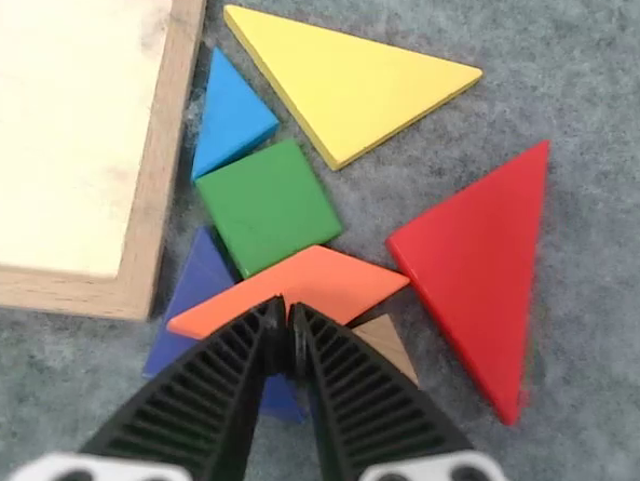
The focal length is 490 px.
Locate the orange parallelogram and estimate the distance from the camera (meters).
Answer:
(314, 283), 0.141 meters

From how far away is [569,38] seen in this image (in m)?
0.19

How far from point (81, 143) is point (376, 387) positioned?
111 millimetres

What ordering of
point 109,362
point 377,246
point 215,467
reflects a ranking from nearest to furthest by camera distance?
point 215,467, point 109,362, point 377,246

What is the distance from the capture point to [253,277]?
136 millimetres

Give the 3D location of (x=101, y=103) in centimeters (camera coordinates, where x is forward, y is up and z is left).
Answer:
(14.8, 4.2, 6.7)

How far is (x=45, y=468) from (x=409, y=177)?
129mm

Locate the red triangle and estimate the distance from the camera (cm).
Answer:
[476,256], 15.5 cm

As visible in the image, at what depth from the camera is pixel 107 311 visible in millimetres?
131

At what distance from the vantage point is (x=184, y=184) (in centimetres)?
15.2

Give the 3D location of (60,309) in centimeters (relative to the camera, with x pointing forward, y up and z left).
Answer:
(12.9, -1.8, 6.9)

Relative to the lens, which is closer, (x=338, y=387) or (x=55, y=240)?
(x=338, y=387)

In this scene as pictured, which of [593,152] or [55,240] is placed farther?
[593,152]

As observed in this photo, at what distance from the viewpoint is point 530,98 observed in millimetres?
180

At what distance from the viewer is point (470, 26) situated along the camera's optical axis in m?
0.18

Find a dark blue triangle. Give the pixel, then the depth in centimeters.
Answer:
(198, 293), 13.7 centimeters

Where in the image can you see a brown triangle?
(384, 344)

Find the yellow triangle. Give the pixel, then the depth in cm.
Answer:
(341, 83), 16.4 cm

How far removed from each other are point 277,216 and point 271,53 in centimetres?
5.7

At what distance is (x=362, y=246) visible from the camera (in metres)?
0.16

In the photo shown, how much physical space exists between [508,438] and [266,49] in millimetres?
144

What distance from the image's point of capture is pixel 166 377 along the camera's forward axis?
9.3 cm

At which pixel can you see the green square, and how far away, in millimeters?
(269,204), 147 millimeters
